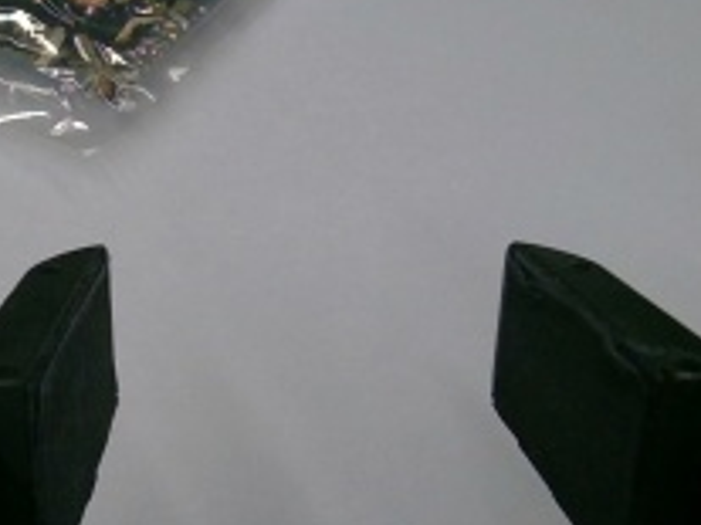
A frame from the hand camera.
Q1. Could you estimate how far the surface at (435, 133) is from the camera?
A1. About 275 millimetres

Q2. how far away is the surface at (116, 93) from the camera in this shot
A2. About 257 millimetres

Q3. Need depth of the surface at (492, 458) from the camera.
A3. About 192 millimetres

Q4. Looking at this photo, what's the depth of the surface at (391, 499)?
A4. About 182 millimetres

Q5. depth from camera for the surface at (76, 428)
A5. About 77 millimetres

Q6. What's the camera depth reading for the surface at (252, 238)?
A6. About 233 millimetres

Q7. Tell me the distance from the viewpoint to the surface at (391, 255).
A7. About 234 millimetres

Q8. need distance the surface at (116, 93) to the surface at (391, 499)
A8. About 169 millimetres

